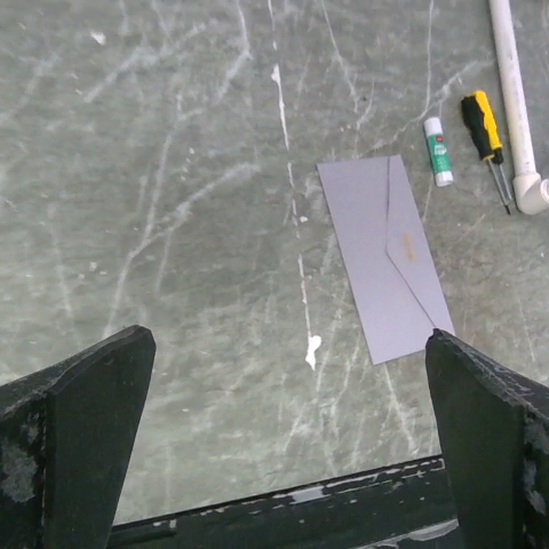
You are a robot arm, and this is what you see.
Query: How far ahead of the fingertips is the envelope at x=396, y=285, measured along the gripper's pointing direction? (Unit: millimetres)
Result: 251 millimetres
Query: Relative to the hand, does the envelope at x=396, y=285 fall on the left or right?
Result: right
